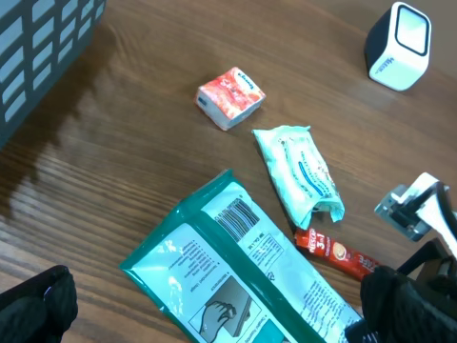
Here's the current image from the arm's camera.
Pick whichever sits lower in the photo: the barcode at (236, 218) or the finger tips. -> In the photo, the finger tips appear lower than the barcode at (236, 218).
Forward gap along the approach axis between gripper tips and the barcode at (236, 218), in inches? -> The along-axis distance from the fingertips to the barcode at (236, 218) works out to 7.1 in.
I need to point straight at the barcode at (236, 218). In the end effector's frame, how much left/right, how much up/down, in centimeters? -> Aligning the claw with the barcode at (236, 218) in the gripper's frame takes 1.3 cm to the right and 10.0 cm down.
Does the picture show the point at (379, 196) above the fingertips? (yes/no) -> Yes.
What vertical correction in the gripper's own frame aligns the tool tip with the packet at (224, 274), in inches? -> In the gripper frame, the vertical correction needed to align with the packet at (224, 274) is 5.0 in down.
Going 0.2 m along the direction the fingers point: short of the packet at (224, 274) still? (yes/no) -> no
